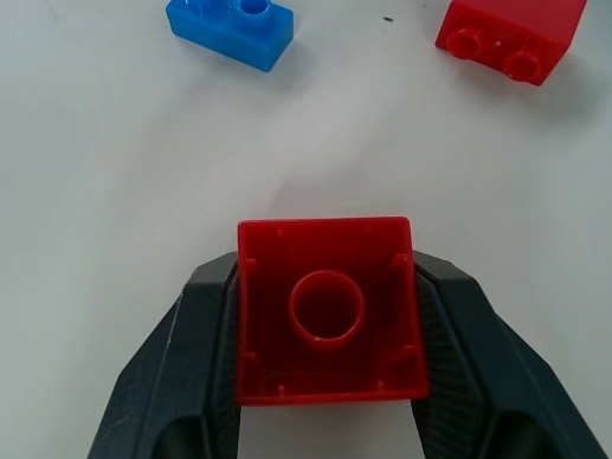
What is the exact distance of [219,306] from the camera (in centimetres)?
7.1

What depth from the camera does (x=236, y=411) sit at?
7.2cm

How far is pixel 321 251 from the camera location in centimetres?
8.8

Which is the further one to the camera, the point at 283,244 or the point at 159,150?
the point at 159,150

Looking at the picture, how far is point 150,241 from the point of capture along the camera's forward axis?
4.46 inches

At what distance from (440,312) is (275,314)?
1.16 inches

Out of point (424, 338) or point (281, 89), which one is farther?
point (281, 89)

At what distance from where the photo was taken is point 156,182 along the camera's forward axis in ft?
0.399

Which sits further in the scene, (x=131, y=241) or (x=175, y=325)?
(x=131, y=241)

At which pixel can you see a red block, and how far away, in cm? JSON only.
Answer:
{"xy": [327, 309], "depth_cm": 8.7}

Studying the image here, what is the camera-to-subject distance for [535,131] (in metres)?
0.134

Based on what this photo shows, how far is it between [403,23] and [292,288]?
104 mm

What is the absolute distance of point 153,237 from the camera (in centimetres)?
11.4

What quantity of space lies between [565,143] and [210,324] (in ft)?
0.378

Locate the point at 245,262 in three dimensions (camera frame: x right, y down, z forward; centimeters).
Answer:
(-1.0, 0.6, 8.0)

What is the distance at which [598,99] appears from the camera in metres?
0.139

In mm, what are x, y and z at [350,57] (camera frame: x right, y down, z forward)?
(14, -53, 143)
